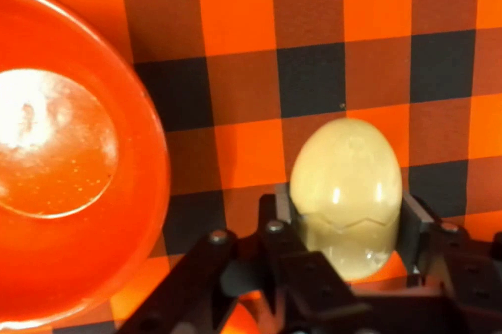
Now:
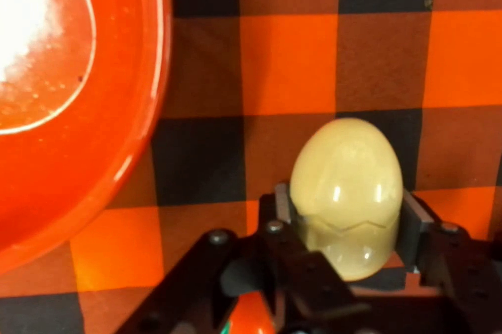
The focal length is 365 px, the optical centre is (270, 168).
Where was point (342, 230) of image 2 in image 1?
moved
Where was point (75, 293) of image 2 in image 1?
[113, 321]
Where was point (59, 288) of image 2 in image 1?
[101, 318]
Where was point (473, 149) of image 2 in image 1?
hidden
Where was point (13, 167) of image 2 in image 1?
[69, 240]
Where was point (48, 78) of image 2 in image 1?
[87, 178]
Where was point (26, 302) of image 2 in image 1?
[79, 329]
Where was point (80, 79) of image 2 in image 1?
[109, 176]
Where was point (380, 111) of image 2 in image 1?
hidden
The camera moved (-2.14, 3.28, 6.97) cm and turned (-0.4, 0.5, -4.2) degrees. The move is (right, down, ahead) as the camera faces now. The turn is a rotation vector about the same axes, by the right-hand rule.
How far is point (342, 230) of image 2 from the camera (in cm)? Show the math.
In image 1: it moved, so can't triangulate
Depth ≈ 14.5 cm
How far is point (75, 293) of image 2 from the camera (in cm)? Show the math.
In image 1: (113, 321)
Lens distortion: small
Corrected for the turn = (113, 321) rotated by (0.4, -0.5, 4.2) degrees = (99, 307)
Parallax in x = 99 − 75 = 24 px
Pixels from centre = 99 − 270 = -171 px
Depth = (focal length × move right − pixels from centre × move ahead) / parallax = (365 × (-2.14) − (-171) × 6.97) / 24 = (-781.1 − (-1191.87)) / 24 = 410.77 / 24 = 17.1 cm
